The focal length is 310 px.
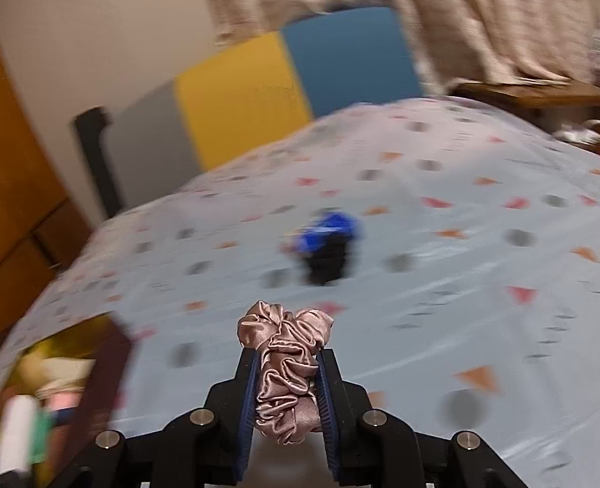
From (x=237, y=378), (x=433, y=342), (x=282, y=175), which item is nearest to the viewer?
(x=237, y=378)

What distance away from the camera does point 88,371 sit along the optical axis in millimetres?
237

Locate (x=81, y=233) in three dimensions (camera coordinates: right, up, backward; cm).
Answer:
(-114.0, 8.5, -134.5)

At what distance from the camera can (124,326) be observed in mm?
375

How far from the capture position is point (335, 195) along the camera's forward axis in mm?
484

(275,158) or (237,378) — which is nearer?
(237,378)

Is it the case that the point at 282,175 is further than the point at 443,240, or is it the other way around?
the point at 282,175

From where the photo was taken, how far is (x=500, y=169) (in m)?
0.383

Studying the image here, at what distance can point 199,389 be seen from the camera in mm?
252

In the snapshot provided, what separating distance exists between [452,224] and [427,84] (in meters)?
0.936

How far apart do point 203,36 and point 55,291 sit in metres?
1.053

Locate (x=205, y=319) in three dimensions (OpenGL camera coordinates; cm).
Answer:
(-10.7, -8.4, -33.4)

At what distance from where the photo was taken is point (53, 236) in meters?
1.138

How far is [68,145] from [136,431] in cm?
156.1

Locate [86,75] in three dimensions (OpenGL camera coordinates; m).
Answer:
(-0.950, 0.805, -1.022)

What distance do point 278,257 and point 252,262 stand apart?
37 mm

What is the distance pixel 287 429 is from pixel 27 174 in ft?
5.434

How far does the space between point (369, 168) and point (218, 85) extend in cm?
66.4

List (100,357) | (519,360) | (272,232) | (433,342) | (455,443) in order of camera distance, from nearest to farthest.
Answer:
(455,443) < (519,360) < (433,342) < (100,357) < (272,232)

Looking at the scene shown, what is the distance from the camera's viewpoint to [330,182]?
526 millimetres

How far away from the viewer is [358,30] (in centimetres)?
80.4

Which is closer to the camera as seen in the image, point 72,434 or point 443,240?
point 72,434

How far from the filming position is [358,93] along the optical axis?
863mm
